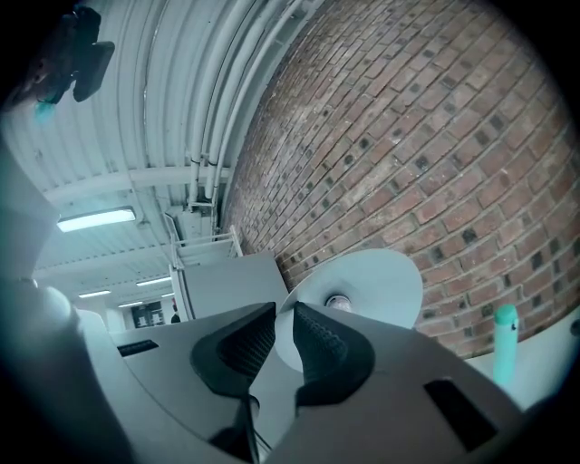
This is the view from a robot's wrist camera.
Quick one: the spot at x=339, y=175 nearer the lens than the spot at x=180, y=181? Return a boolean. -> True
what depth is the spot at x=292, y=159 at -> 64.8 centimeters.
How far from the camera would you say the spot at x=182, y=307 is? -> About 43.6 centimeters from the camera.
